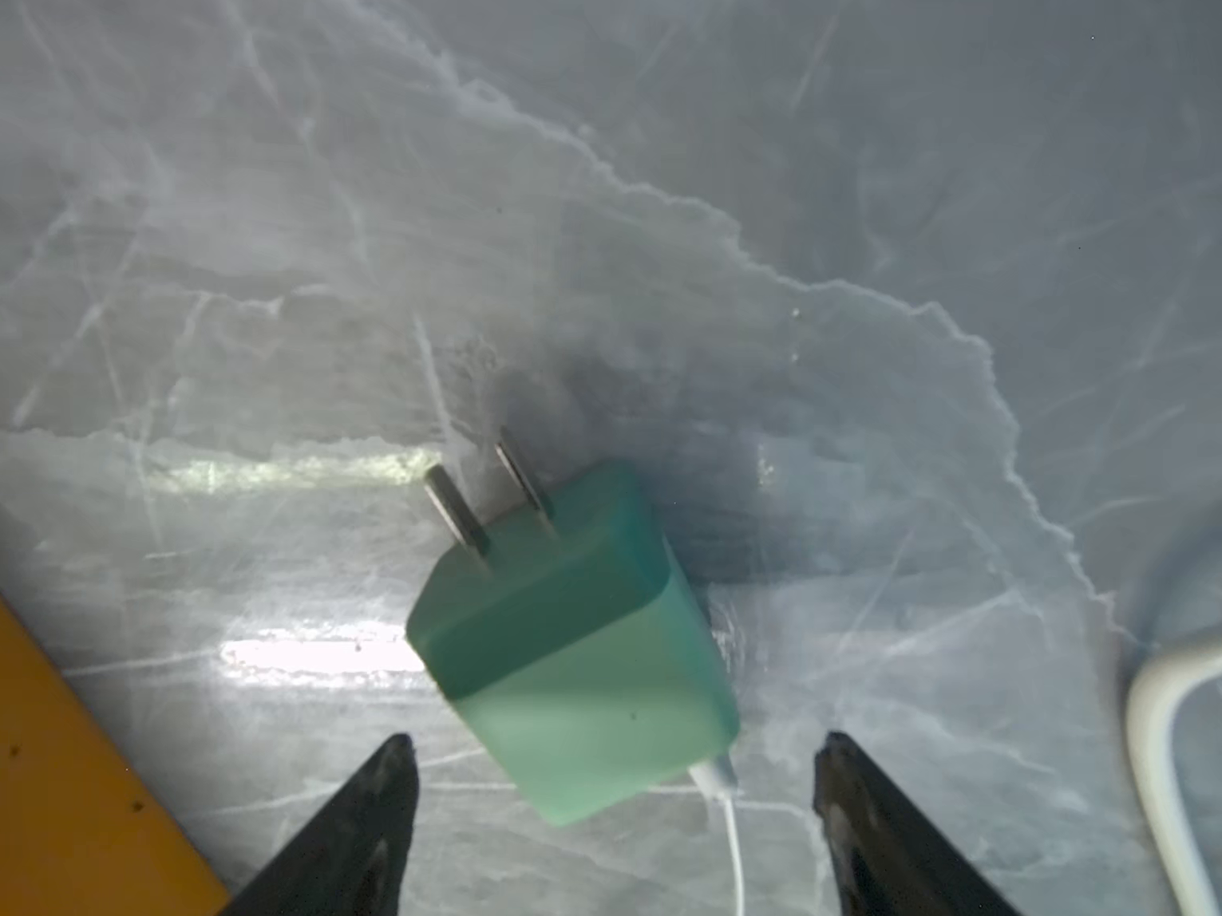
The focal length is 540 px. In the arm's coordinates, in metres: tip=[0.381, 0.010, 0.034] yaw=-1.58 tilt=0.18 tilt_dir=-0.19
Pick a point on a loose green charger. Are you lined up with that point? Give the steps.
Loose green charger: at (573, 646)
Going straight down, the gripper lands at: (621, 764)
Offset right in the picture ≈ -0.008 m
Offset up in the picture ≈ 0.025 m
Picture right, in the arm's axes = (cos(yaw), sin(yaw)) = (cos(-1.58), sin(-1.58)) = (-0.009, -1.000)
Picture up, in the arm's axes = (-sin(yaw), cos(yaw)) = (1.000, -0.009)
Move = offset right × picture right + offset up × picture up = -0.008 × (-0.009, -1.000) + 0.025 × (1.000, -0.009) = (0.025, 0.008) m
Goal = tip + move = (0.381, 0.010) + (0.025, 0.008) = (0.406, 0.018) m
Length of the move = √(0.025² + 0.008²) = 0.026 m
Lined up (within 0.02 m)? 0.026 ≥ 0.02, so no
